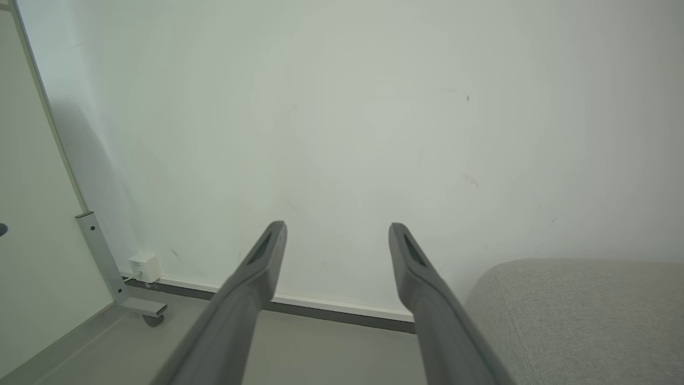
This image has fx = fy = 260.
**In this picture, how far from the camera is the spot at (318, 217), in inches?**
27in

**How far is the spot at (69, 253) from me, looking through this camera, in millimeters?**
709mm

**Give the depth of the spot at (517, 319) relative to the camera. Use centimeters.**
33cm

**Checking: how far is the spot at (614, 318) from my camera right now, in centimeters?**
27cm

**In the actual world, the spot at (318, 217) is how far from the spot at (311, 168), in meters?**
0.13m

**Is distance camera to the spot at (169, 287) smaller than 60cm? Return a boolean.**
false

